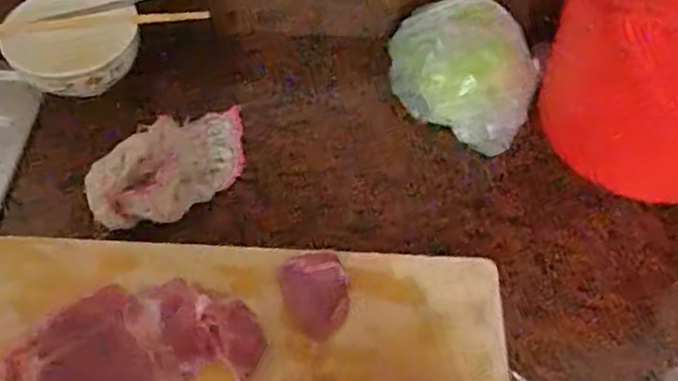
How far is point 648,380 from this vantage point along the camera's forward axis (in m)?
0.470

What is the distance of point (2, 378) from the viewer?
0.422 m

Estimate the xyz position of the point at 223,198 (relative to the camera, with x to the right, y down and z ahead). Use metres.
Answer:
(-0.098, 0.007, 0.569)

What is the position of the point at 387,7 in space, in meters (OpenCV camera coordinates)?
(0.047, -0.177, 0.651)

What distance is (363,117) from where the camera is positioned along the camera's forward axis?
626mm

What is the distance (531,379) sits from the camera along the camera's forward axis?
0.477m

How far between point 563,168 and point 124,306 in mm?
375

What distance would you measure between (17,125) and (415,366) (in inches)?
16.56

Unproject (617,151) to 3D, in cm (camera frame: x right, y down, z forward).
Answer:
(23.5, -3.3, 56.7)

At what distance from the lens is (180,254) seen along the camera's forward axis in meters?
0.513

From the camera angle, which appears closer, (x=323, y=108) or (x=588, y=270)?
(x=588, y=270)

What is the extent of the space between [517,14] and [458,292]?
0.293 metres

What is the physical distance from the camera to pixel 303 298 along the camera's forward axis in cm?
49.1

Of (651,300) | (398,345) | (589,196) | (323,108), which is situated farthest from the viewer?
(323,108)

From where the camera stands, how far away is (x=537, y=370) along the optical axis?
1.580 feet

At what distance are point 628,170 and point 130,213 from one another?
41.3 cm

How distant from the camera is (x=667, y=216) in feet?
1.824

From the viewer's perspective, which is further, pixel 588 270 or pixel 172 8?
pixel 172 8

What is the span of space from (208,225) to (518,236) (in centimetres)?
25.5

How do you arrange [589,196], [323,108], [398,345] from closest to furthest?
[398,345], [589,196], [323,108]

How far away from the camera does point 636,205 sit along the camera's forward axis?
0.563 m

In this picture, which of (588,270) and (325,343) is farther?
(588,270)

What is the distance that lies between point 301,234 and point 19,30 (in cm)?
31.8
